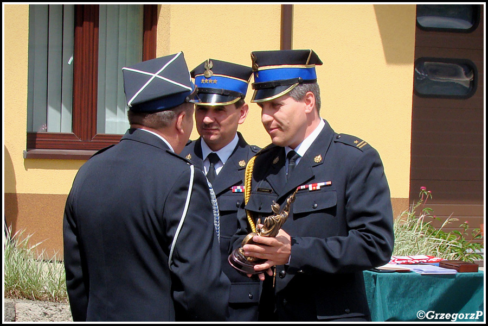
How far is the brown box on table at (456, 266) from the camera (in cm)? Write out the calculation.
Edge pixels: (439, 263), (478, 269)
Real size ≈ 25.0 cm
Size in pixels = √((478 - 439)² + (269 - 263)²) = 39 px
Focal length ≈ 1020 px
Distance = focal length × real size / size in pixels = 1020 × 25.0 / 39 = 653.8 cm
